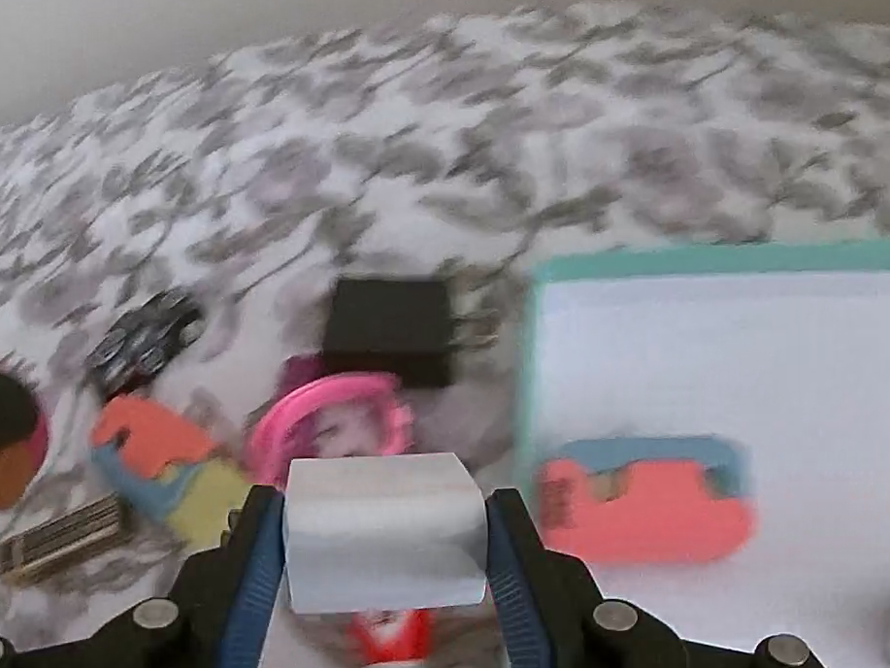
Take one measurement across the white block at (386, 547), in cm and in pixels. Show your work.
Real span ≈ 3.5 cm
Edges: (382, 456), (389, 612)
Apparent span = √((389 − 382)² + (612 − 456)²) = 156 px
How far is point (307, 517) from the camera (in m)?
0.119
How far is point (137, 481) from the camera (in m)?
0.233
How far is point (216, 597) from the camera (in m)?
0.083
